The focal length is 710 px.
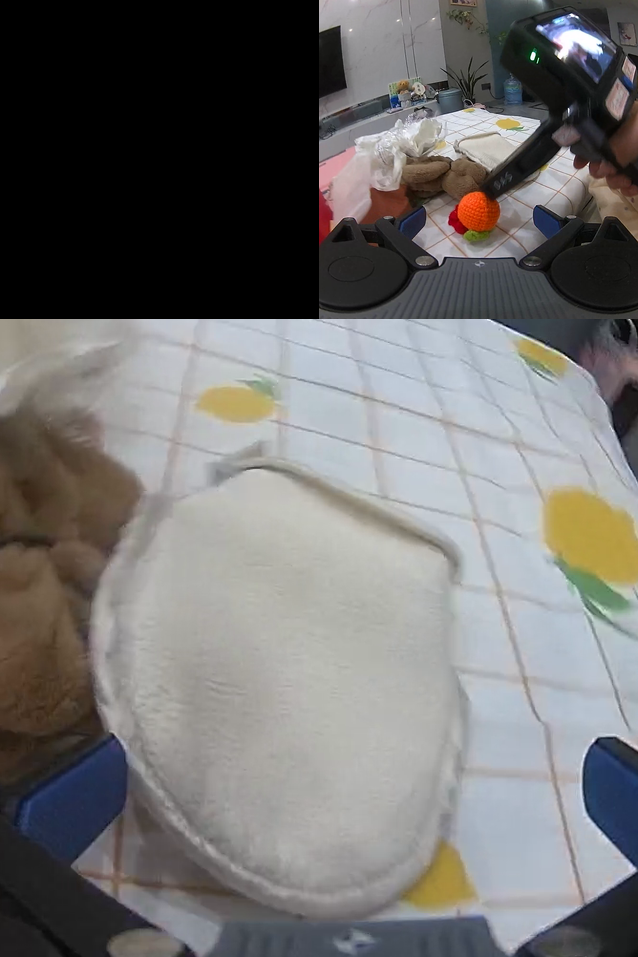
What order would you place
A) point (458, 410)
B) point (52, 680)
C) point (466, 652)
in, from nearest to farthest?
point (52, 680) < point (466, 652) < point (458, 410)

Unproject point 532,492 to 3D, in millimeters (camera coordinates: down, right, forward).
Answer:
(-83, 123, 395)

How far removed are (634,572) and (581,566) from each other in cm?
4.7

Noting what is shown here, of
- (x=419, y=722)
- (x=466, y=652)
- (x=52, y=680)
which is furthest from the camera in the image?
(x=466, y=652)

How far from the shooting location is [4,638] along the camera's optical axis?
0.162 m

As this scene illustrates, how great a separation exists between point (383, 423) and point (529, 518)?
96mm

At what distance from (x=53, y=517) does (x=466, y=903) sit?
0.172 metres

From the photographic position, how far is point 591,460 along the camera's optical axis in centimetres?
46.6

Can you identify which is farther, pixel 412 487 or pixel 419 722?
pixel 412 487

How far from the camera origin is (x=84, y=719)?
0.174 metres

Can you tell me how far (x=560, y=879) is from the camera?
0.756 ft

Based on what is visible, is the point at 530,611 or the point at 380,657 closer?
the point at 380,657

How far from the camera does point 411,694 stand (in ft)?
0.795

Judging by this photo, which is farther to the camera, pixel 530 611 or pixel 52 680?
pixel 530 611

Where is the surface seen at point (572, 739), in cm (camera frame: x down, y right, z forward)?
(4.2, 10.2, 27.6)

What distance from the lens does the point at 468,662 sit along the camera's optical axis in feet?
0.931

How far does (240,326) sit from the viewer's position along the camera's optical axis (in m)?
0.400

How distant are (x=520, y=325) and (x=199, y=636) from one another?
1.594m

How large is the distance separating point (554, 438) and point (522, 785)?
0.950 feet

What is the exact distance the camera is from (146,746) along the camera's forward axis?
0.559 ft

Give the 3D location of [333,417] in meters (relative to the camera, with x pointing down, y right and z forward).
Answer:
(-0.116, 0.007, 0.367)

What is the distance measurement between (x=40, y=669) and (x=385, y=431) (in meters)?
0.268

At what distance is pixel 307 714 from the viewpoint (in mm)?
216
